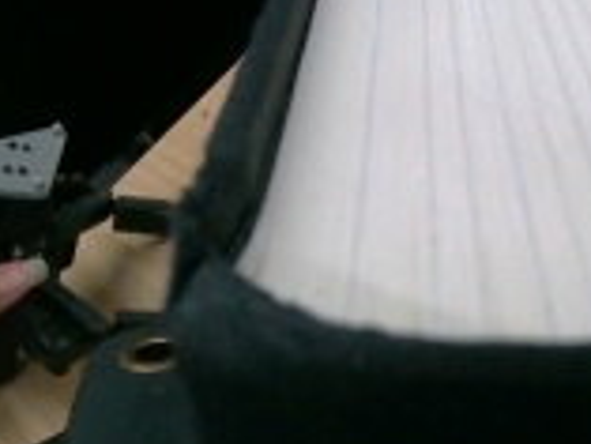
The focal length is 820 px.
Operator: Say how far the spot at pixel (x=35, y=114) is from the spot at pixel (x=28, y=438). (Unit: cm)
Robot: roughly 117 cm
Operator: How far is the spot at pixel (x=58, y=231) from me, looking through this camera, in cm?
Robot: Its depth is about 50 cm.
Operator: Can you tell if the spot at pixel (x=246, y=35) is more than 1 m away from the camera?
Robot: Yes
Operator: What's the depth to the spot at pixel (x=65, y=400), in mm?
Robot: It's roughly 497 mm from the lens.
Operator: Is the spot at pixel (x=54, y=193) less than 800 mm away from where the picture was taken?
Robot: Yes
